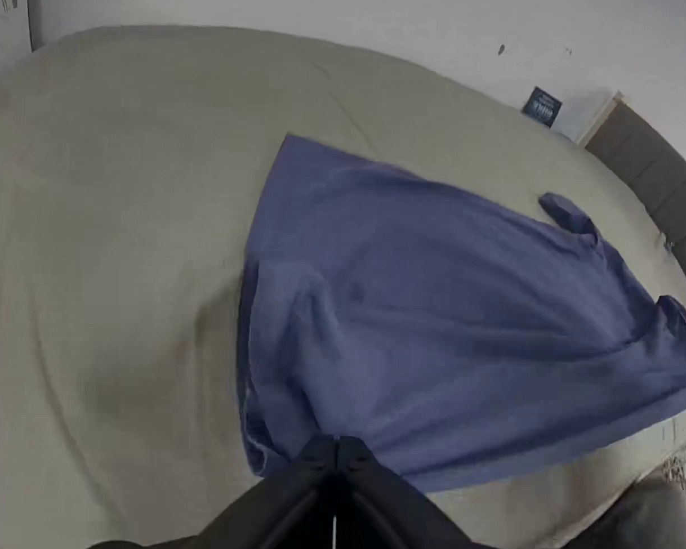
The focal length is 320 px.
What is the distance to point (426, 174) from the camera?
394 millimetres

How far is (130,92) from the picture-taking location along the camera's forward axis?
13.91 inches

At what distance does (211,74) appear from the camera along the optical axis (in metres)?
0.439

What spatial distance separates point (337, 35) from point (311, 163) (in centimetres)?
84.8

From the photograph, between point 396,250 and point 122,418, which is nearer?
point 122,418

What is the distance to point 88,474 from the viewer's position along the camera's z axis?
0.117 meters

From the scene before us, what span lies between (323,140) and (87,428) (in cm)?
37.0

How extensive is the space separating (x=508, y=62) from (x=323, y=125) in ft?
3.398

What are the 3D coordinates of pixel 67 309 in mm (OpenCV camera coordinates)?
(-193, 19, 169)

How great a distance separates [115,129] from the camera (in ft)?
0.966

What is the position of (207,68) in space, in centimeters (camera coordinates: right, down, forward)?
(-23.1, -36.6, 45.5)

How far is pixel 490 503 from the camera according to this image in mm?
177

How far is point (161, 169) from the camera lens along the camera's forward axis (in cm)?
27.1

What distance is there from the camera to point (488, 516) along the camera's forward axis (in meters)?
0.171

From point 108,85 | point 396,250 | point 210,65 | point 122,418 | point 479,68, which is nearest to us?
point 122,418

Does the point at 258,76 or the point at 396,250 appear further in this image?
the point at 258,76

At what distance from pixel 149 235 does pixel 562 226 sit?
573 mm

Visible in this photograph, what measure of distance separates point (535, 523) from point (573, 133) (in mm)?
1613

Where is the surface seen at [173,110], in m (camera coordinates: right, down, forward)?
(-0.214, -0.215, 0.341)

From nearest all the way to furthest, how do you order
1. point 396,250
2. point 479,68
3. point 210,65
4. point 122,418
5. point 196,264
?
1. point 122,418
2. point 196,264
3. point 396,250
4. point 210,65
5. point 479,68

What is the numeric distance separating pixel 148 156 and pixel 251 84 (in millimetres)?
245

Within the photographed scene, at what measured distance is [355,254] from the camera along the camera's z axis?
252mm

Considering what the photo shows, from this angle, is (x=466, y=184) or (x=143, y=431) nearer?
(x=143, y=431)
